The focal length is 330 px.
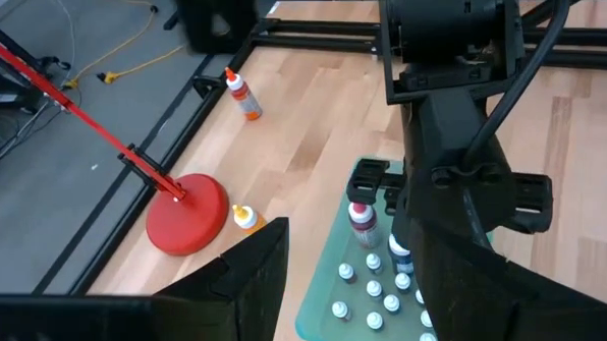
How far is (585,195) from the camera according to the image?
1.356 feet

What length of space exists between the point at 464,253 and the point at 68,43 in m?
4.26

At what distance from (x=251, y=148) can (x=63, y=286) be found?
1737mm

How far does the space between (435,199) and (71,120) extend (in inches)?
120.92

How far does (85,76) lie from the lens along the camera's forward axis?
2.90 metres

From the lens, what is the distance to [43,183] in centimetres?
225.9

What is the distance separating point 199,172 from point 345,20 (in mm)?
465

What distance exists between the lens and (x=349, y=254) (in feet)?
1.51

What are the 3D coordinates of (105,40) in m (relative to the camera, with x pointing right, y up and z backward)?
(-1.875, 1.235, -3.160)

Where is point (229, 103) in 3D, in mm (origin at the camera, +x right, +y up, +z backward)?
(-160, 146, -722)

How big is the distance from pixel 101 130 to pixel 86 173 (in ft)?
6.63

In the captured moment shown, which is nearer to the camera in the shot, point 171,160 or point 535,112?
point 535,112

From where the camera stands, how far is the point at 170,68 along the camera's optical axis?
2.57m

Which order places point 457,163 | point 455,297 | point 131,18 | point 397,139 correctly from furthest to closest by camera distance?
point 131,18, point 397,139, point 457,163, point 455,297

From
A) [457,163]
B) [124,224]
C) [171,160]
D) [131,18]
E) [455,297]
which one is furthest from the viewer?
[131,18]

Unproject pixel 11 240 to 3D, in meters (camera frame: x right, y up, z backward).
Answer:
(-1.796, -0.433, -2.042)

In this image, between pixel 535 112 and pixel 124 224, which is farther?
pixel 124 224

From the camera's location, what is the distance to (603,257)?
0.37 meters

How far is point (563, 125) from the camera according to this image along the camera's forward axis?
473 millimetres

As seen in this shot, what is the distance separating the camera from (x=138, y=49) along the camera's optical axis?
288.5 centimetres

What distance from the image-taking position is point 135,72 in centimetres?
268.9

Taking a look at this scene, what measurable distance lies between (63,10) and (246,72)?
4.34 meters
